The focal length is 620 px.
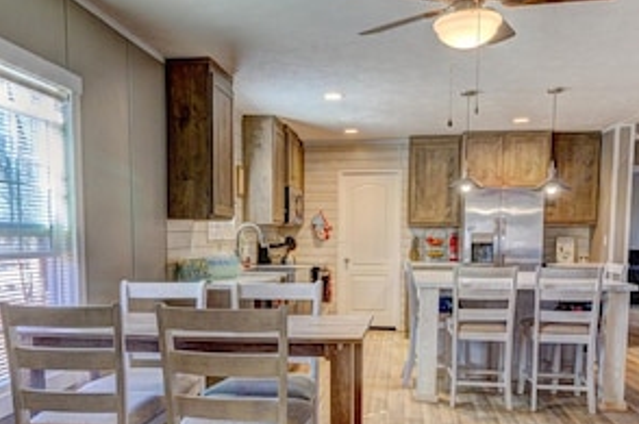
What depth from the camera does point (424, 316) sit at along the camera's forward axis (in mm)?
4650

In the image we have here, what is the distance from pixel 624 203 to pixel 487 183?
1.44 m

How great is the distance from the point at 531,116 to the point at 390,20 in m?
3.40

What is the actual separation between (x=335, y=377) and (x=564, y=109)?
4.84 metres

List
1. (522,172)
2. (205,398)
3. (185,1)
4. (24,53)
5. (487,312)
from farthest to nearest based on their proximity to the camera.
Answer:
(522,172) > (487,312) > (185,1) > (24,53) > (205,398)

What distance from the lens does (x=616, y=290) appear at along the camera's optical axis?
447cm

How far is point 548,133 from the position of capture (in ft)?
24.1

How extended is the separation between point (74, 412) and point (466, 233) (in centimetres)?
593

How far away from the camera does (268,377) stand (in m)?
1.92

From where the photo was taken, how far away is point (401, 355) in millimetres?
6284

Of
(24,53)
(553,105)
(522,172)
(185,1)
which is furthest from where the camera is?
(522,172)

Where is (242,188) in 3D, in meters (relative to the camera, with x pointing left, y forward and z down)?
(0.77, 6.19, -0.21)

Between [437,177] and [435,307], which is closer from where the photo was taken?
[435,307]

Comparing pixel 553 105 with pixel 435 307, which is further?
pixel 553 105

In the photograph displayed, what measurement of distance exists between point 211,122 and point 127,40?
0.81m

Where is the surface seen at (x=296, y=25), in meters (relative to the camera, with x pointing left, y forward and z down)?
(0.14, 3.70, -1.03)

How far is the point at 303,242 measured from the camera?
8.01 metres

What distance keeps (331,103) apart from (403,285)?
2.96 metres

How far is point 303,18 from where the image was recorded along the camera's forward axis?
359cm

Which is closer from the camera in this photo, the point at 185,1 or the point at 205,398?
the point at 205,398

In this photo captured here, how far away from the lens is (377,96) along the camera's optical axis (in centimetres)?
556

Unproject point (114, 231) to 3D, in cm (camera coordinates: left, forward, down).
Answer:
(118, 352, 12)

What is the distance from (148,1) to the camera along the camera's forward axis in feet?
10.9
